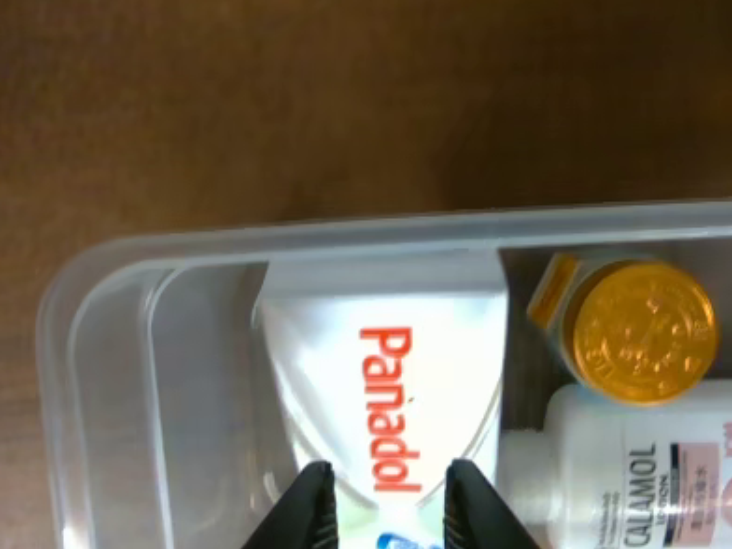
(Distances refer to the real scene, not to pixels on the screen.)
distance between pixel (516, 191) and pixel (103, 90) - 149 millimetres.
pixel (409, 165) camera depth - 213 millimetres.
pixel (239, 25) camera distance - 211 millimetres.
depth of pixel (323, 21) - 209 millimetres.
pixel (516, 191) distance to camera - 212 millimetres.
